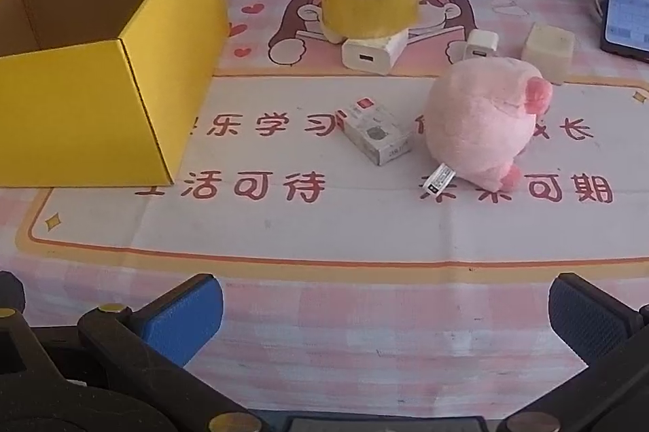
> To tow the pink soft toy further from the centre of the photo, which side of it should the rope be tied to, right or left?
Right
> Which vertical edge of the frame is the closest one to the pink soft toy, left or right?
Right
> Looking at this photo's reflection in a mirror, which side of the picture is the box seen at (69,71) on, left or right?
Right
